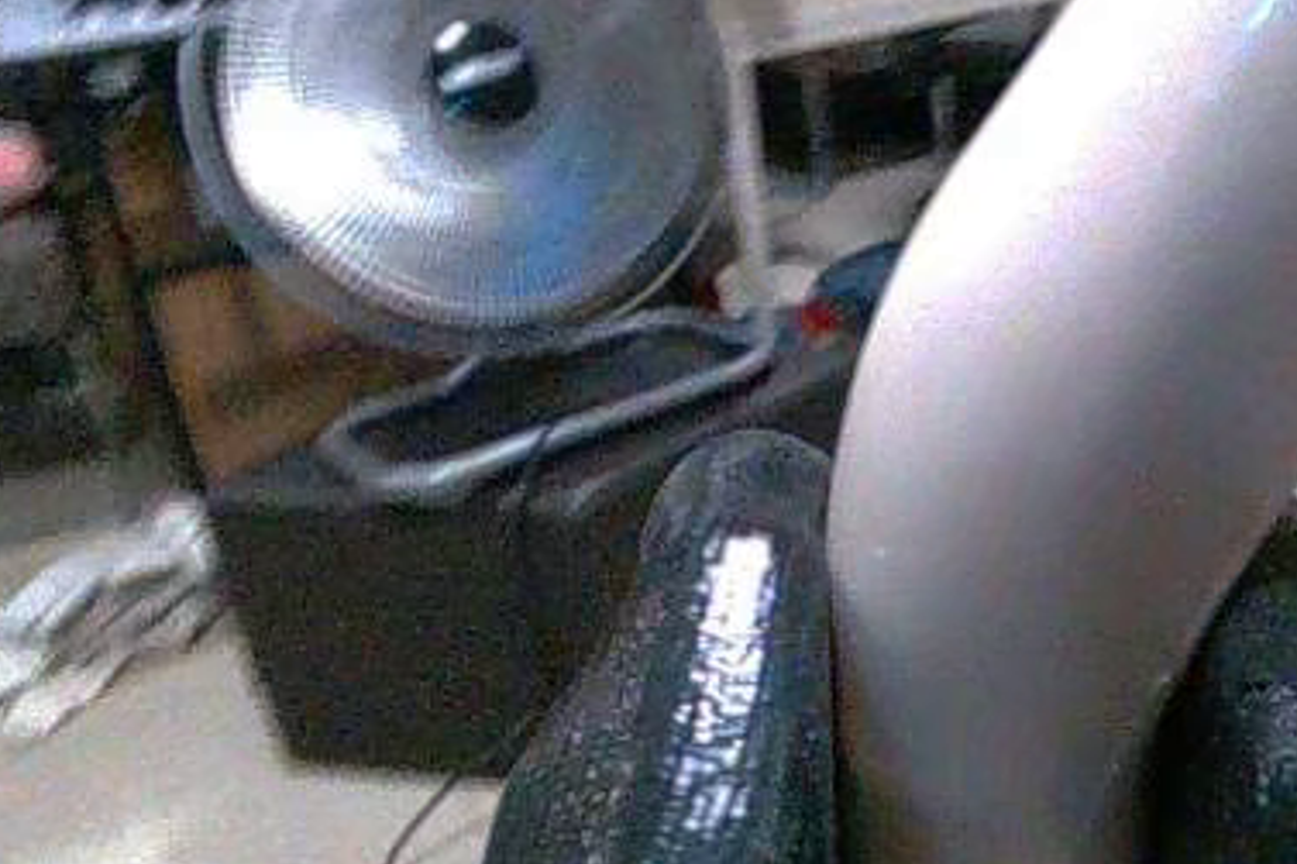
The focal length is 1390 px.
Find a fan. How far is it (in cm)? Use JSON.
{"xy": [448, 70], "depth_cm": 106.2}
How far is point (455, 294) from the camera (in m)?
1.087
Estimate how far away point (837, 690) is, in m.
0.074
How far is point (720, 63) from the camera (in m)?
1.176
